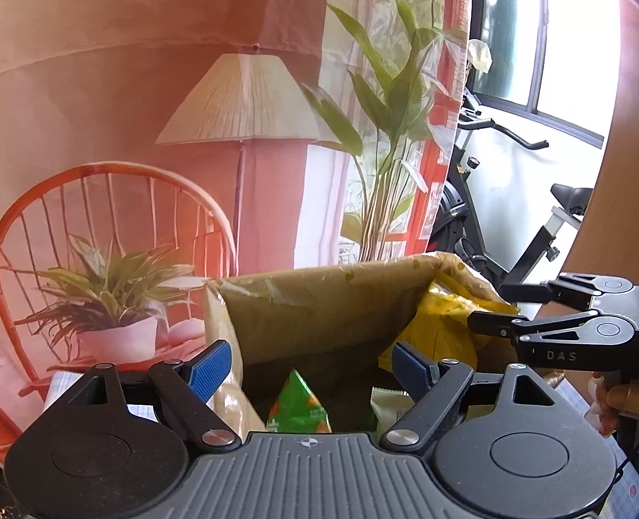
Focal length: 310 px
What distance separates point [296, 113] from the camera in millimetres? Answer in a sentence.
Answer:
From where the picture was taken, point [296, 113] is about 410 mm away.
I want to know how far point [77, 391] is from the camera. Measure in millimetres. Answer in a sentence.
Answer:
The distance from the camera to point [77, 391] is 65 mm.
Which of the two, point [208, 310] or point [300, 303], is further from the camera? Answer in a sentence.
Answer:
When point [208, 310] and point [300, 303] are compared by camera distance, the farther is point [300, 303].
What depth does the camera see point [318, 283] at in millimetres? Answer in a sentence.
Answer:
The z-distance from the camera to point [318, 283] is 303 mm.
ok so point [280, 162] and point [65, 218], which one is further away from the camera in this shot
Answer in a sentence.
Answer:
Ranking point [280, 162] and point [65, 218] by depth, the farther comes out as point [280, 162].
